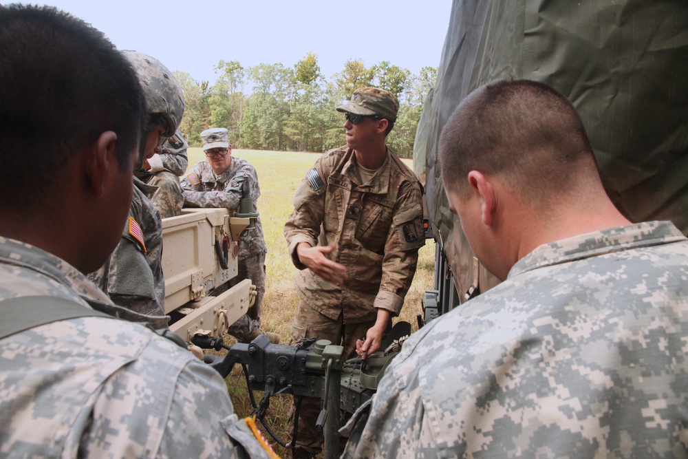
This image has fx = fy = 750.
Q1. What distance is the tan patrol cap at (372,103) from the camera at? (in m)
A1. 3.06m

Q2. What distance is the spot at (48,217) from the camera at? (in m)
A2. 1.46m

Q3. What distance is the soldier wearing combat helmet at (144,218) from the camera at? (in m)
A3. 2.28m

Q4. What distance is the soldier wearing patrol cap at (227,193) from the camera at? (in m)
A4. 4.11m

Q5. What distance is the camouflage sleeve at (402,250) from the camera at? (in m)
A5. 3.04m

